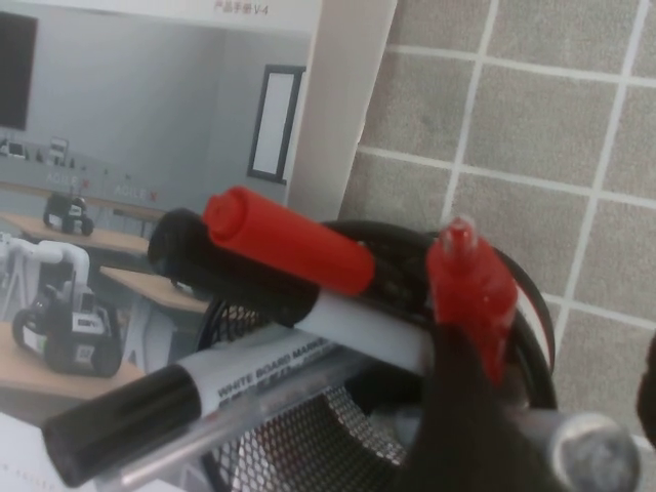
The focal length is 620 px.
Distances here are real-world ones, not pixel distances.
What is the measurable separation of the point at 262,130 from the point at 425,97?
0.211 ft

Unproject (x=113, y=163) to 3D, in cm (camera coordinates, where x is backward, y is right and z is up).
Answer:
(-27.0, -9.0, 3.9)

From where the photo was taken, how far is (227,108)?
0.823ft

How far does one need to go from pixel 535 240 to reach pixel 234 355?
138mm

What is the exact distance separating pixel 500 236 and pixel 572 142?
0.129ft

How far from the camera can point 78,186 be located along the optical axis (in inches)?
10.90

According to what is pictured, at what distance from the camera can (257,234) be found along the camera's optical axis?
92mm

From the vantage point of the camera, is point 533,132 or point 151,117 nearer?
point 533,132

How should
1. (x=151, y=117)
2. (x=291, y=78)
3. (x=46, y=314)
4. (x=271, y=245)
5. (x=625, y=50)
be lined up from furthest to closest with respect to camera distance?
(x=46, y=314) > (x=151, y=117) > (x=291, y=78) > (x=625, y=50) > (x=271, y=245)

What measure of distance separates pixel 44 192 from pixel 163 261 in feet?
0.715

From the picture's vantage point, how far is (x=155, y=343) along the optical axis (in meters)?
0.266

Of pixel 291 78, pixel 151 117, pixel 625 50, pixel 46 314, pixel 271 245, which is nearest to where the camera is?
pixel 271 245

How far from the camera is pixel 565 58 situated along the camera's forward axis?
213mm

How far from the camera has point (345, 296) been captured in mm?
111

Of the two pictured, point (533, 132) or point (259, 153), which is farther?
point (259, 153)

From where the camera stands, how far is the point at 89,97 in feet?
0.896

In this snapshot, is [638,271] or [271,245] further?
[638,271]

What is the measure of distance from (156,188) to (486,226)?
0.447 ft

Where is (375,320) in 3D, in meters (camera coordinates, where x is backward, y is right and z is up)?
(-0.114, 0.010, -0.012)

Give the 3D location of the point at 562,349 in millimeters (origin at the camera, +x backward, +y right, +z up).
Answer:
(-218, 85, -34)

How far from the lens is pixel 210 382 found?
115 mm

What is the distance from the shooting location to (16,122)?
0.944 ft

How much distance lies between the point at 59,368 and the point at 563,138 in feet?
0.768
